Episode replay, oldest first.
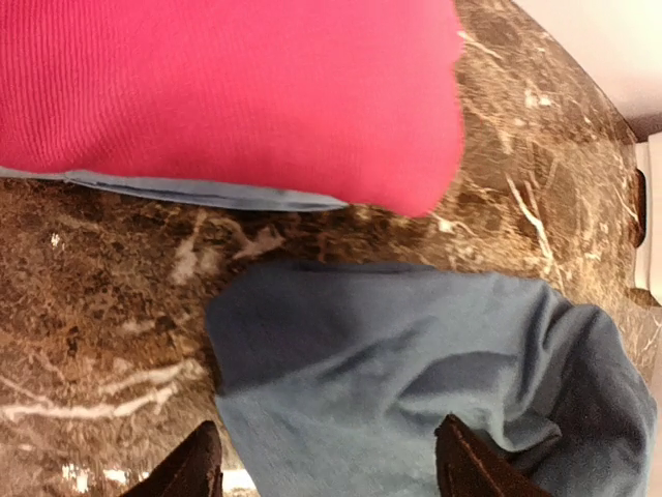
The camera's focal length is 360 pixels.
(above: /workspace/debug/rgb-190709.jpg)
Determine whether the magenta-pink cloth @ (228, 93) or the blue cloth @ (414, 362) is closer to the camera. the magenta-pink cloth
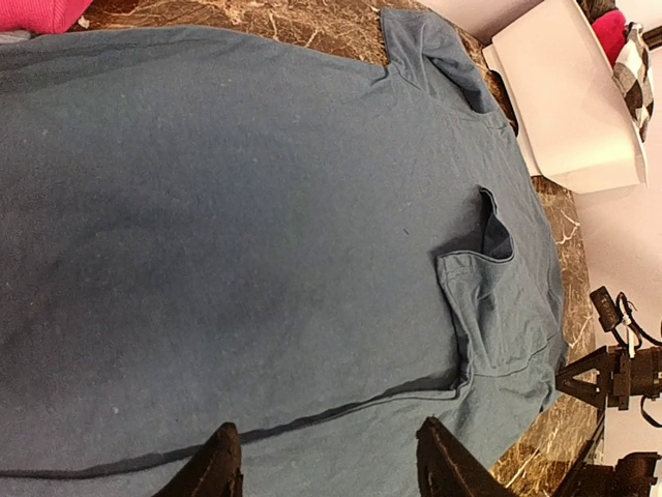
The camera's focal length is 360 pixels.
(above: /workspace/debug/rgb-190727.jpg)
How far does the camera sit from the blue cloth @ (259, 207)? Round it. approximately 20 centimetres
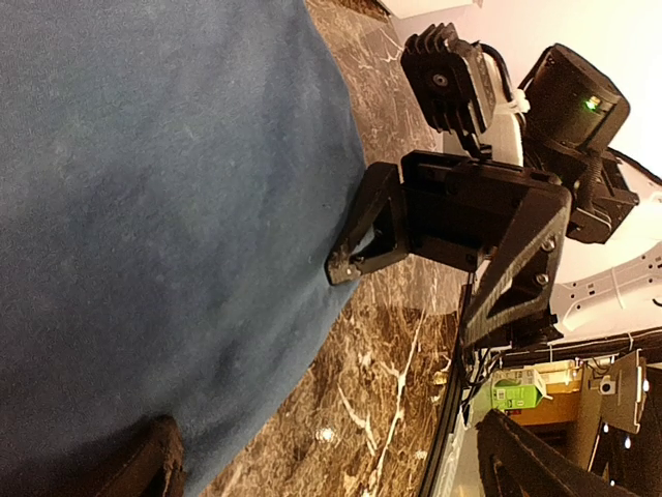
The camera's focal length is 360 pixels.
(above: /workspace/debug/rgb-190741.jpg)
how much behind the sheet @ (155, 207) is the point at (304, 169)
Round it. approximately 7 centimetres
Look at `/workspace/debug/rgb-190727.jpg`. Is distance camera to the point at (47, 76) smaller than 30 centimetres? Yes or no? yes
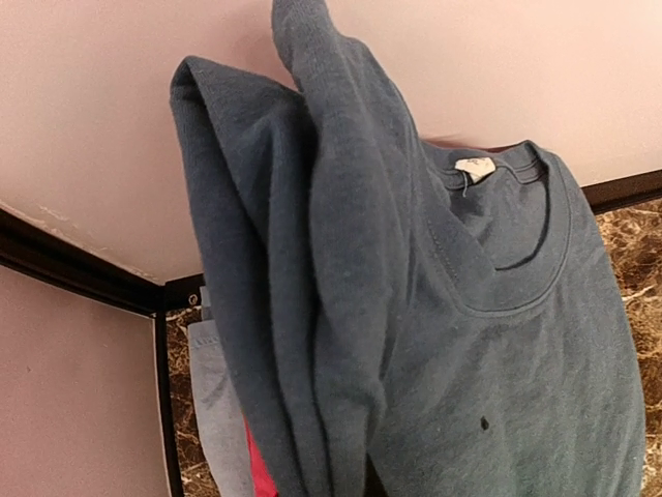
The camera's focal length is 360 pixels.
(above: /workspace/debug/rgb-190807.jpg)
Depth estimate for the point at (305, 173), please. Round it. approximately 10 centimetres
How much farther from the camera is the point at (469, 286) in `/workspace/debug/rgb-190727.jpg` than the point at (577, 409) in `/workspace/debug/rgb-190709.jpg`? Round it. 10 centimetres
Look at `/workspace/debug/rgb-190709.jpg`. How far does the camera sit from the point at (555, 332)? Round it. approximately 20 centimetres
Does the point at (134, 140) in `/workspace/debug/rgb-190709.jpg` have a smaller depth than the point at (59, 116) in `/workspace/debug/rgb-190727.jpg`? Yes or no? yes
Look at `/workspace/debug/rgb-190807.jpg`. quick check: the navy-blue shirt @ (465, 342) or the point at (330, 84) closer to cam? the point at (330, 84)
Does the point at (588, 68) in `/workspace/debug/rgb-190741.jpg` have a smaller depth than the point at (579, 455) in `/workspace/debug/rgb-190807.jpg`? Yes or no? yes
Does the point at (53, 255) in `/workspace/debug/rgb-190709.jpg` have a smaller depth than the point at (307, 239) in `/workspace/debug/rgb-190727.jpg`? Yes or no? yes
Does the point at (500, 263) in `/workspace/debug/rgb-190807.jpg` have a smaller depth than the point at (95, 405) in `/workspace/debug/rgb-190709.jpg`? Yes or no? no
